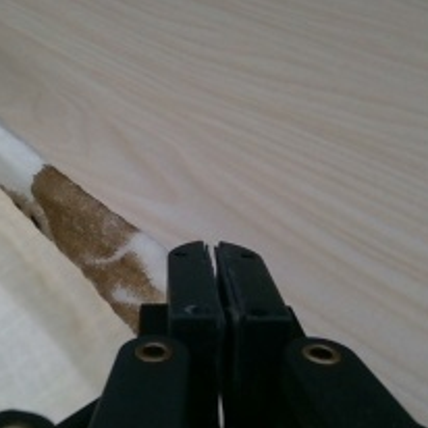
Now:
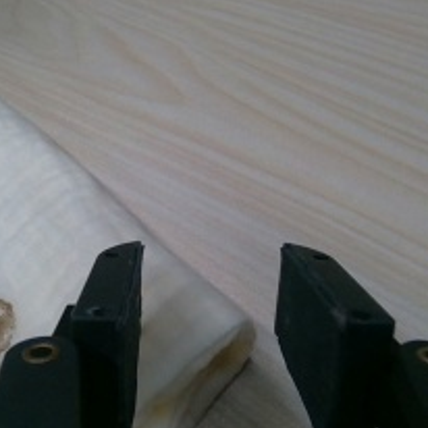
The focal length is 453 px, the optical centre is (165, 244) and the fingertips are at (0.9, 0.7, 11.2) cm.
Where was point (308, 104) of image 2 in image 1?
[284, 211]
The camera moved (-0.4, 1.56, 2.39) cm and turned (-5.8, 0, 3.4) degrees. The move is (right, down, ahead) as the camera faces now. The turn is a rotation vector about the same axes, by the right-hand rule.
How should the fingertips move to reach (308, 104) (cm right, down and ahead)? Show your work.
In image 1: (284, 211)
Lens distortion: small
Without the rotation = (284, 211) rotated by (5.8, 0, -3.4) degrees = (282, 157)
Shift in y = 157 − 104 = 53 px
Pixels from centre = 157 − 244 = -87 px
Depth = (focal length × move down − pixels from centre × move ahead) / shift = (453 × 1.56 − (-87) × 2.39) / 53 = (706.68 − (-207.93)) / 53 = 914.61 / 53 = 17.3 cm
Right of the camera = (x − centre x) × depth / focal length = (308 − 165) × 17.3 / 453 = 5.5 cm
Down from the camera = (y − centre y) × depth / focal length = (104 − 244) × 17.3 / 453 = -5.3 cm
From the fingertips = (right, down, depth) − fingertips = (5.5, -5.3, 17.3) − (0.9, 0.7, 11.2) = (4.6, -6.0, 6.1) cm
If I closed now, would that point be between the fingertips? no
